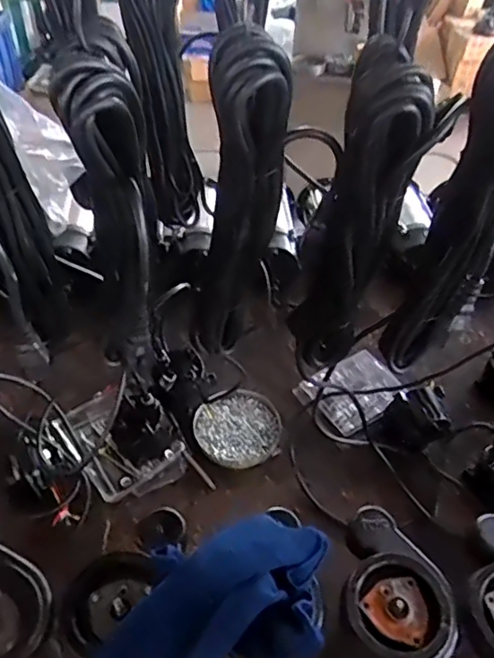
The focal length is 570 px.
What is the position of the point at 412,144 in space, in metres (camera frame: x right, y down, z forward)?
(0.117, -0.130, 0.398)

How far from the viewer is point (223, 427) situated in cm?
96.1

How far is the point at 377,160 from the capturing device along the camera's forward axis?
41.4 cm

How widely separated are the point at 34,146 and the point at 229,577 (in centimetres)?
44.4

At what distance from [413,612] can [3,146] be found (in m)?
0.581

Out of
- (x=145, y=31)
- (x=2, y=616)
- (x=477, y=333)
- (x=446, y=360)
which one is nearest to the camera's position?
(x=2, y=616)

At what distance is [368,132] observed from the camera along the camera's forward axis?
39.6cm

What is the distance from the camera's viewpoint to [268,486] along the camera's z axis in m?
0.898

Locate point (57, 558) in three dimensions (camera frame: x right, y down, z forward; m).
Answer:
(-0.258, 0.313, 0.797)

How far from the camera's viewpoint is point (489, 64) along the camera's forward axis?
1.314 ft

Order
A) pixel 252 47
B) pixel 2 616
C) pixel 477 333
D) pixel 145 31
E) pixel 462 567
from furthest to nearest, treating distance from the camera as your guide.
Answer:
1. pixel 477 333
2. pixel 462 567
3. pixel 145 31
4. pixel 2 616
5. pixel 252 47

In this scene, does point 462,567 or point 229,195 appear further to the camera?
point 462,567

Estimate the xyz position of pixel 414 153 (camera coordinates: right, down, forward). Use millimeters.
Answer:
(121, -126, 407)

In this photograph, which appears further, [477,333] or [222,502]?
[477,333]

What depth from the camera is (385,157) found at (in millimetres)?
411

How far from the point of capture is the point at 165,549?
614 mm

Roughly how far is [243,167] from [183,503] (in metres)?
0.602

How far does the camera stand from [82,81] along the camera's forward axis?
364mm

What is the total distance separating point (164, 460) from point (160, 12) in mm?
628

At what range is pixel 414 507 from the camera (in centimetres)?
88.9

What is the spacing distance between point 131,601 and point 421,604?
307mm

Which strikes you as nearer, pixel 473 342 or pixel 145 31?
pixel 145 31

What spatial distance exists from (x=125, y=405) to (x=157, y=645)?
0.385 m
